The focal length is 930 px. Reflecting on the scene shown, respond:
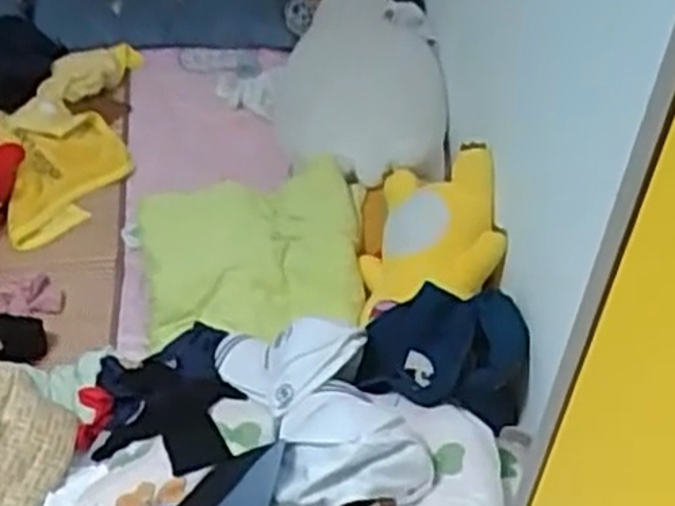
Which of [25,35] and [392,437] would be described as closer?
[392,437]

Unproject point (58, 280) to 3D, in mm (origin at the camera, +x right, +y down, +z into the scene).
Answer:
(-505, 50, 1677)

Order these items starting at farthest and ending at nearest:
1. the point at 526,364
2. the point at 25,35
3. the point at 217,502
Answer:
the point at 25,35 > the point at 526,364 > the point at 217,502

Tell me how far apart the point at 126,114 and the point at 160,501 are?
1071 mm

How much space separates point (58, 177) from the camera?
6.087 feet

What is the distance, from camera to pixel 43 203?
183.4cm

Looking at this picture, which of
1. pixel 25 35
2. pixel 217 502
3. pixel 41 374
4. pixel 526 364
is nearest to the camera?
pixel 217 502

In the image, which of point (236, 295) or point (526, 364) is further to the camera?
point (236, 295)

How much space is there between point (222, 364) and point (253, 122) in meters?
0.780

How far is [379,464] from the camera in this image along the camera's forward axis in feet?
3.701

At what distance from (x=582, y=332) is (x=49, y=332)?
4.341 ft

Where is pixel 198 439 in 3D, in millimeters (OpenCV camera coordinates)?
(-194, 259, 1292)

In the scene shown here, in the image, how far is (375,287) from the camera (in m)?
1.665

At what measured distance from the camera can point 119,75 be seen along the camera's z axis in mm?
2032

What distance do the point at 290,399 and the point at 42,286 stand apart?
58.1 centimetres

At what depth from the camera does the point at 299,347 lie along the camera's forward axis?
1.373 m

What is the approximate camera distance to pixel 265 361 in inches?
53.68

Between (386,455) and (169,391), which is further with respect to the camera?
(169,391)

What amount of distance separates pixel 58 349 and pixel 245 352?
399mm

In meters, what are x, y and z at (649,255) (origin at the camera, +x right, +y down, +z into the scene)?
(0.158, 0.001, 0.477)

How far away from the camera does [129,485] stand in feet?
4.065

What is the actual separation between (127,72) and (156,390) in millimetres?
874

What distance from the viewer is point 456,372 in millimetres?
1377
